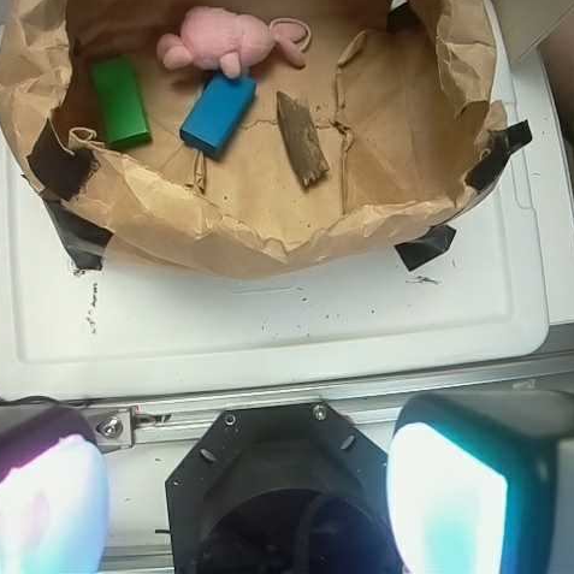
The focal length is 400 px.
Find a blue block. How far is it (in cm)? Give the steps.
Pixel: (223, 104)
Edge pixels: (196, 147), (239, 77)
Apparent size = √((239 - 196)² + (147 - 77)²) = 82 px
Physical size ≈ 5.9 cm
Distance = focal length · physical size / apparent size = 400 · 5.9 / 82 = 28.8 cm
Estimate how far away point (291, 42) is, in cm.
27.5
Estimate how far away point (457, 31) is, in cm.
20.1
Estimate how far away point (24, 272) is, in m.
0.287
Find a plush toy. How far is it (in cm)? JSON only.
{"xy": [218, 39], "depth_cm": 25.2}
